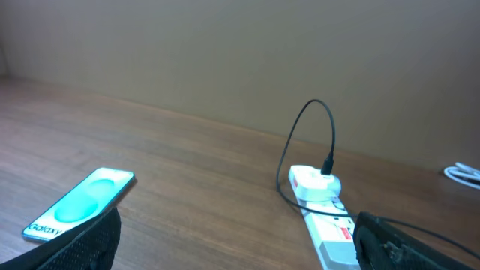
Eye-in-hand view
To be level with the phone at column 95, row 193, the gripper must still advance 211 mm.
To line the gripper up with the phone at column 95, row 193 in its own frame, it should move 209 mm left and 154 mm down.
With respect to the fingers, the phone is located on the left.
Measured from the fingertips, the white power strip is 288 mm away.
